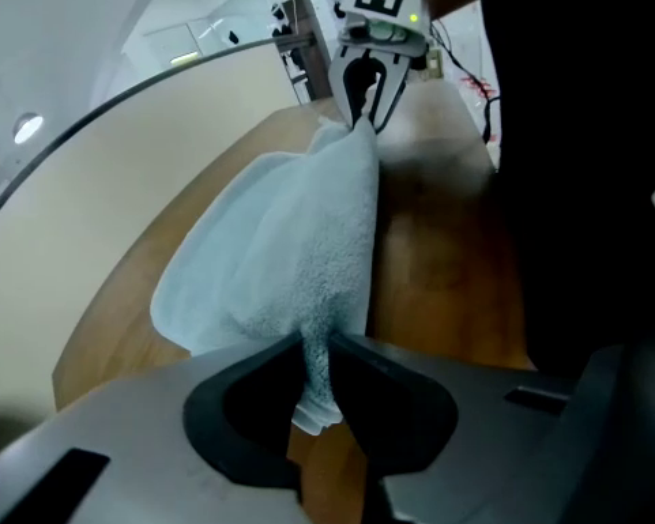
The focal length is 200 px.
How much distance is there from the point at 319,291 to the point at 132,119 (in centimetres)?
53.2

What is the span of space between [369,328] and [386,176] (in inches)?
6.95

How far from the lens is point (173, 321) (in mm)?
187

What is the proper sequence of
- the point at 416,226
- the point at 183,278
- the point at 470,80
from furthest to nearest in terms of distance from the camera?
the point at 470,80, the point at 183,278, the point at 416,226

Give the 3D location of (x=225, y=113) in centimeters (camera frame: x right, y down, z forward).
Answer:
(-29.4, -42.9, 46.0)

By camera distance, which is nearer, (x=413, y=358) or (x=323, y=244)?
(x=413, y=358)

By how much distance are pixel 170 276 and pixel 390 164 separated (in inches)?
12.50

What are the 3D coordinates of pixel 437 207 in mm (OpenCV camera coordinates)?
(107, -50, 182)

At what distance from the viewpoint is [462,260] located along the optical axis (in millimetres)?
148

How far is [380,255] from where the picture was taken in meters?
0.171

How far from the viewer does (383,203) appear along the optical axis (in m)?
0.204

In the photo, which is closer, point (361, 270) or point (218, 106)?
point (361, 270)

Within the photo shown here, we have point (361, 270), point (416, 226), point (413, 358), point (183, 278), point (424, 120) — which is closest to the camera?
point (413, 358)

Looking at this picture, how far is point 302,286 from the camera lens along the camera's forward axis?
0.414 ft

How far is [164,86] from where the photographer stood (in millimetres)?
289

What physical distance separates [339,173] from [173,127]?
1.581ft

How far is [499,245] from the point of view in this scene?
0.143 meters

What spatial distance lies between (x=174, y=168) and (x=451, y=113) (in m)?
0.602

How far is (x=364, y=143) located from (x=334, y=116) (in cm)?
31.6

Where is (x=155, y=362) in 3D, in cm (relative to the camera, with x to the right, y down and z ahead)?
(-17.3, 11.1, 16.4)

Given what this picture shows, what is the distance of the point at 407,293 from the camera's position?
0.147 metres

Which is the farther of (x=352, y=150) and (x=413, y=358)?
(x=352, y=150)

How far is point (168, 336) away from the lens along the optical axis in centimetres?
17.8
